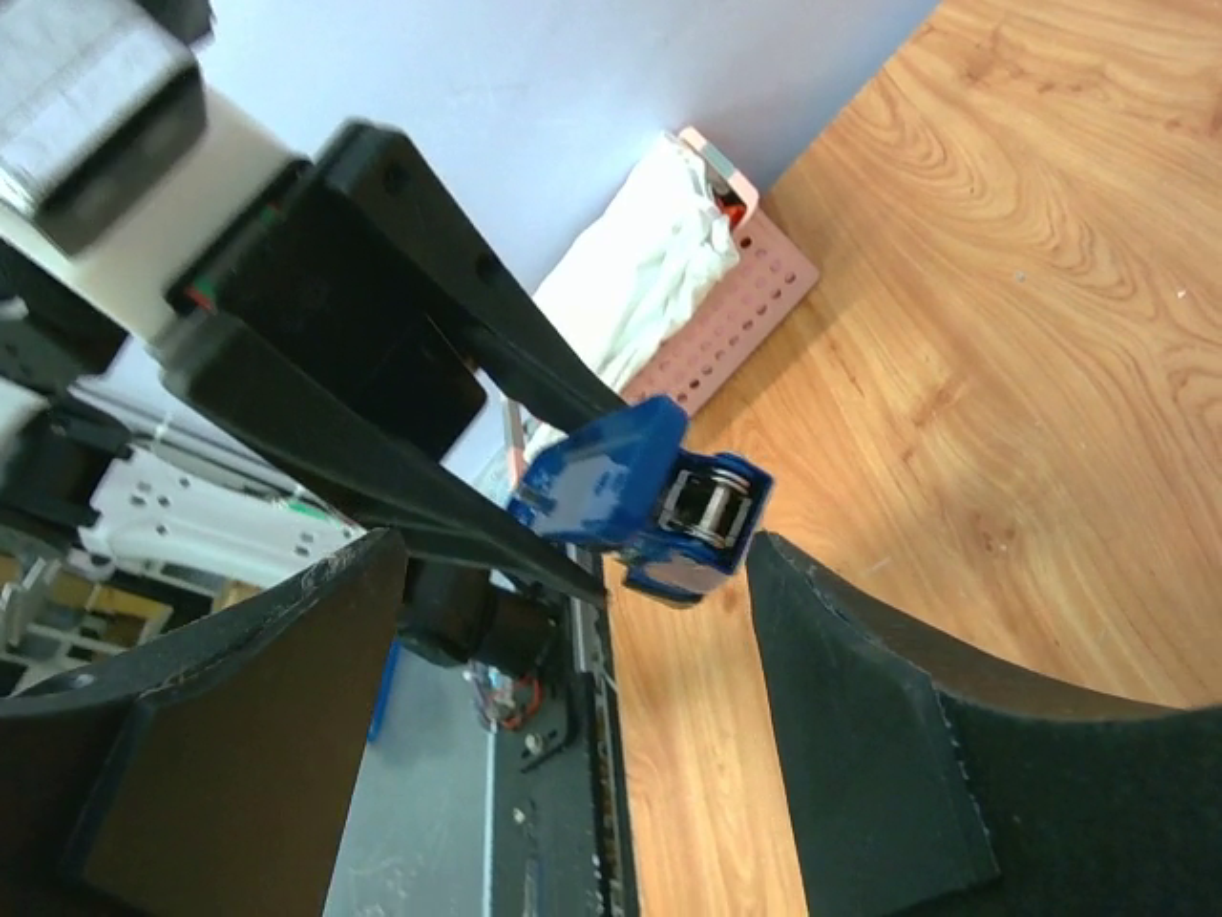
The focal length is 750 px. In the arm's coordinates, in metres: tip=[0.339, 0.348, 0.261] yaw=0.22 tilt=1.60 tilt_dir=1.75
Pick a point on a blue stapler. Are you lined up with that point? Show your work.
Blue stapler: pixel (617, 488)
Where the gripper would land, going straight down: (1103, 812)
Error right in the image ≈ 0.011 m (measured in the arm's xy plane; from this camera angle, the point appears left of the landing spot)
Error up in the image ≈ 0.011 m
Image right, in the arm's axes = (cos(yaw), sin(yaw)) = (cos(0.22), sin(0.22)) = (0.976, 0.218)
Image up, in the arm's axes = (-sin(yaw), cos(yaw)) = (-0.218, 0.976)
Move = error right * image right + error up * image up = 0.011 * (0.976, 0.218) + 0.011 * (-0.218, 0.976) = (0.008, 0.013) m
New position = tip + move = (0.339, 0.348) + (0.008, 0.013) = (0.347, 0.361) m
Distance to move = sqrt(0.008^2 + 0.013^2) = 0.015 m
Lined up (within 0.02 m)? 0.015 < 0.02, so yes
